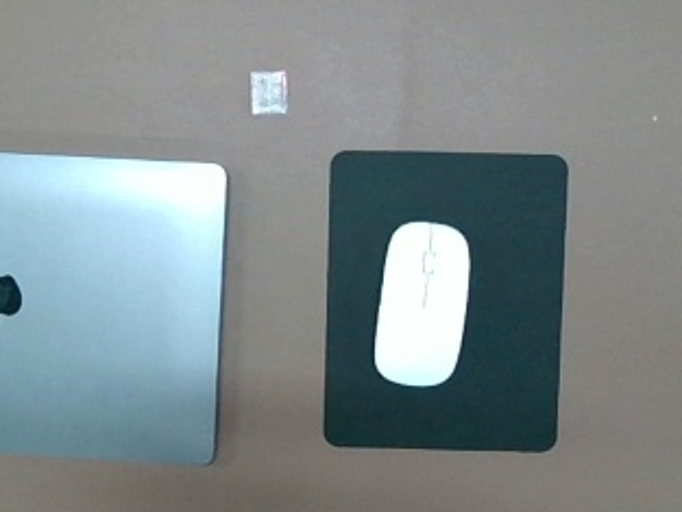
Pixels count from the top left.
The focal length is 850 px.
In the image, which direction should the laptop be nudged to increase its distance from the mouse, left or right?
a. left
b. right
a
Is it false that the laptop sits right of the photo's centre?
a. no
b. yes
b
